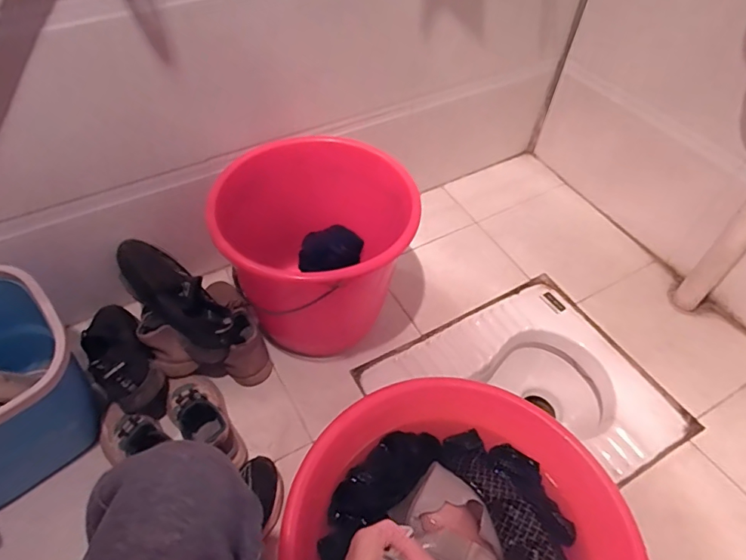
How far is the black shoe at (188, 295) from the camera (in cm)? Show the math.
Edges: (121, 241), (235, 344)
Physical span parallel to the image plane ≈ 28.6 cm
Span in pixels = √((235 - 121)² + (344 - 241)²) = 154 px
Focal length ≈ 490 px
Distance = focal length × physical span / span in pixels = 490 × 28.6 / 154 = 91.0 cm
